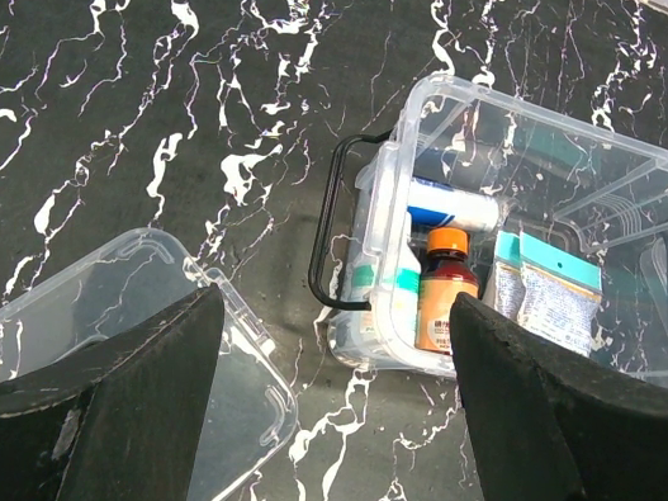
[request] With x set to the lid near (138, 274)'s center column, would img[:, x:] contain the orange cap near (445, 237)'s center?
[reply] yes
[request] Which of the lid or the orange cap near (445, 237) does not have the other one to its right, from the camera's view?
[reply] the orange cap
